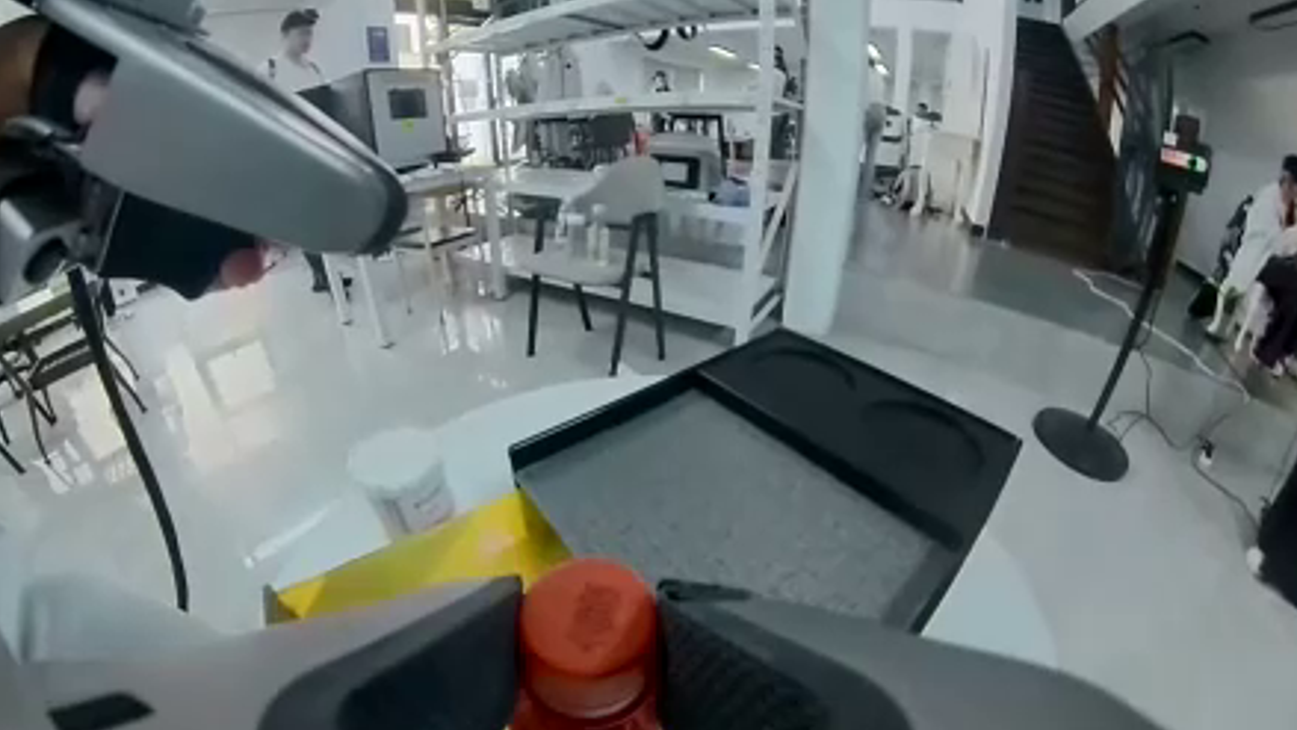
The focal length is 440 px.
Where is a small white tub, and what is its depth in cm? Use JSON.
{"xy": [415, 477], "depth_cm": 24.0}
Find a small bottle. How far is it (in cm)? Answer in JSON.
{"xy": [592, 690], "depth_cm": 8.1}
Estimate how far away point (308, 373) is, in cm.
198.1
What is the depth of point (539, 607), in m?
0.091
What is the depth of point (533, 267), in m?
1.649
